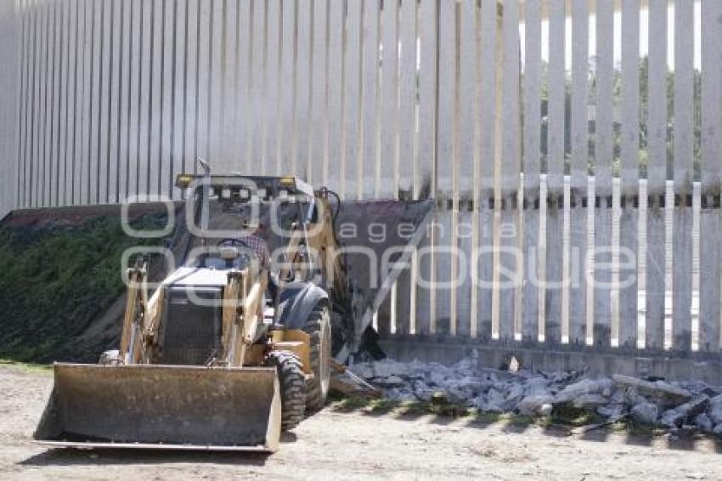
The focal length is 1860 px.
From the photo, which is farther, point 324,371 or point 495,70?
point 495,70

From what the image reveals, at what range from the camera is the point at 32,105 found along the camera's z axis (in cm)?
3512

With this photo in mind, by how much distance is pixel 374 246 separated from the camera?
2248cm

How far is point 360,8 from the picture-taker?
24.3 metres

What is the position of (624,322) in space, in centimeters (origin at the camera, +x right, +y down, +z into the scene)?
(279, 87, 1969)

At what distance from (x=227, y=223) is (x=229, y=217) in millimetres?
158

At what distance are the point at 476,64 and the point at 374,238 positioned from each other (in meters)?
2.43

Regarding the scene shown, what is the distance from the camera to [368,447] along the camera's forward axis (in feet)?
45.7

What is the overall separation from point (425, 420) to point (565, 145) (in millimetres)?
5357

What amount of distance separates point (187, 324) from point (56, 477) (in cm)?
311

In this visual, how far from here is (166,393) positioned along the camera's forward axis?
510 inches

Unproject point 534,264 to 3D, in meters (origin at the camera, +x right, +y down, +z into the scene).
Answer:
(1.96, 0.27, 20.98)

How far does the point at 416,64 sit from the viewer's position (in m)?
23.2

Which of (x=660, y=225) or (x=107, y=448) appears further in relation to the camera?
(x=660, y=225)

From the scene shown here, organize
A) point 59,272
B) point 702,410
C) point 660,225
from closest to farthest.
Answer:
point 702,410 < point 660,225 < point 59,272

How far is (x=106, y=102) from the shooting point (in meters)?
31.4

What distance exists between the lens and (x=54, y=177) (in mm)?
33812

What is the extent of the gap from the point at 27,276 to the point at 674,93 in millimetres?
12301

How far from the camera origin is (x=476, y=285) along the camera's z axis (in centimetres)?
2169

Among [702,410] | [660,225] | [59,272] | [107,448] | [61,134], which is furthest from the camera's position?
[61,134]

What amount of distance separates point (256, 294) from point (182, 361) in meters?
1.06

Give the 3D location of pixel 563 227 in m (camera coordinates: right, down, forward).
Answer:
(2.25, -0.15, 20.62)
